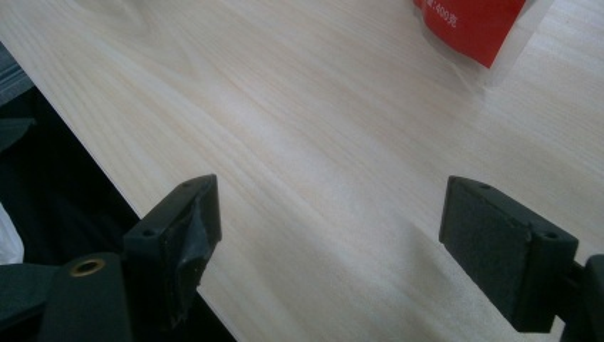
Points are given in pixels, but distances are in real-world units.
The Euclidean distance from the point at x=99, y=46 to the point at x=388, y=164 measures 17.3 cm.
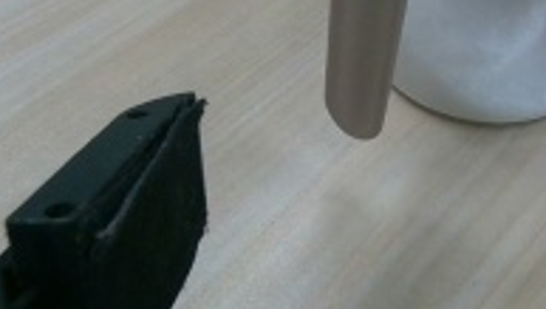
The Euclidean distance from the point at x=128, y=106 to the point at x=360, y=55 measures 8.6 cm.
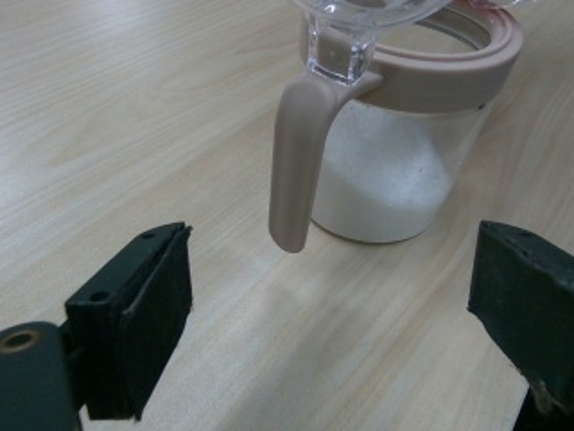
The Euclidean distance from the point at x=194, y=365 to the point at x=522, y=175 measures 20.3 cm.
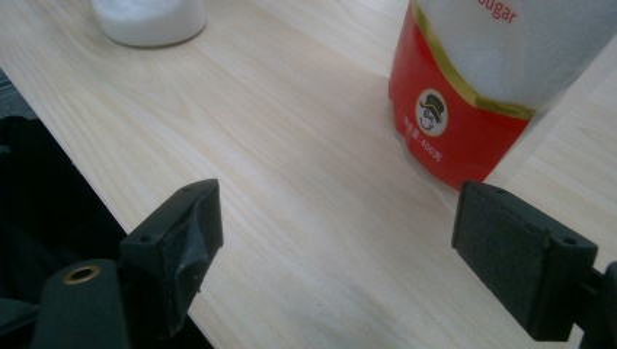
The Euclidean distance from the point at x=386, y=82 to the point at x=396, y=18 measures 9.9 cm.
